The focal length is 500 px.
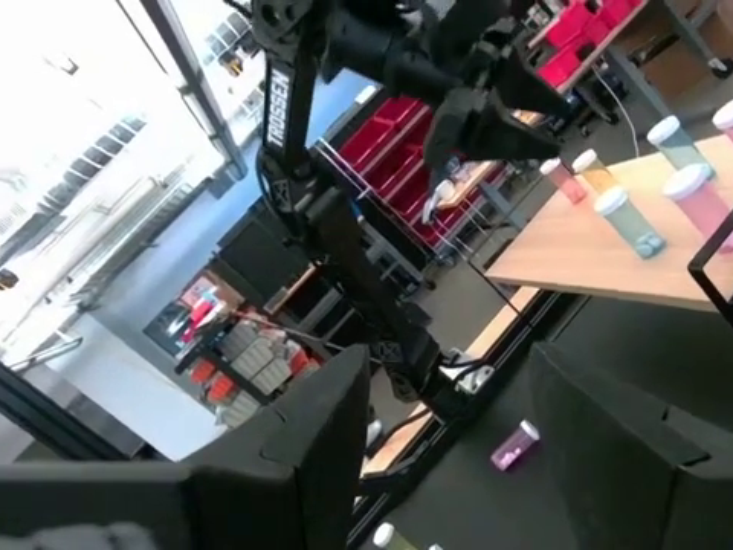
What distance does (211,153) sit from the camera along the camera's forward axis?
4470 mm

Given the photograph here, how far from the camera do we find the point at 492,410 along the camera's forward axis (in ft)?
2.290

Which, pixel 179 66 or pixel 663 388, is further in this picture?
pixel 179 66

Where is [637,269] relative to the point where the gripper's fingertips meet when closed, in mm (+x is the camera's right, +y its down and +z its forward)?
(210, -24, 291)

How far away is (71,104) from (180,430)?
279.7 cm

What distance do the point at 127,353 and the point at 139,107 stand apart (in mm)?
2123

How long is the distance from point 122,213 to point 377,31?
4359 mm

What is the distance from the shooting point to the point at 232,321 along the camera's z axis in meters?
2.856

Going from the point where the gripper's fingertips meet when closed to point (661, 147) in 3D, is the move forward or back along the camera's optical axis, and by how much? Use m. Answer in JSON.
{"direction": "forward", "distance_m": 0.295}

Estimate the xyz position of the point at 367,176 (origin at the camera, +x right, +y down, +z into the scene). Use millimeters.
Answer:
(16, -862, 4348)

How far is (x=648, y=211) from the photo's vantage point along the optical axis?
0.455 metres

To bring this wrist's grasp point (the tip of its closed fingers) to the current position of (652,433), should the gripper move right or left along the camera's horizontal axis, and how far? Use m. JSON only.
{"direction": "right", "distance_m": 0.020}

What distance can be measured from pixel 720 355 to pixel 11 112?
396.5 centimetres

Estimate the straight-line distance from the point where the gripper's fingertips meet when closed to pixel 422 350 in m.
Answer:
0.618

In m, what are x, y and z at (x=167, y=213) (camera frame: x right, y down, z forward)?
(-1.753, -0.547, 4.495)

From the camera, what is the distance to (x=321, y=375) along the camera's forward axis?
0.282 feet

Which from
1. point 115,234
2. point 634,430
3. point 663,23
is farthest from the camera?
point 115,234

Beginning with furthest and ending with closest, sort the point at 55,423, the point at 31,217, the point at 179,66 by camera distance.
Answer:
the point at 31,217 > the point at 179,66 > the point at 55,423

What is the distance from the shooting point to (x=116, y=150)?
12.916 feet

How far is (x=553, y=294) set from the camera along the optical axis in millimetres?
761

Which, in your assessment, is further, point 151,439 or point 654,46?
point 151,439

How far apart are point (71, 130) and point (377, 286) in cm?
381.6

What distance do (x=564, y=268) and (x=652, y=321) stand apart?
0.159 m

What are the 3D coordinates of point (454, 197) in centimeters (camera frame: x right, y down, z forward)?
(49.7, -43.2, 274.6)

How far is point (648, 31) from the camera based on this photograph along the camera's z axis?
10.294 ft

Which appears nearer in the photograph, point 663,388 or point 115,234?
point 663,388

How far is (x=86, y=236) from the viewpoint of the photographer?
4.145 metres
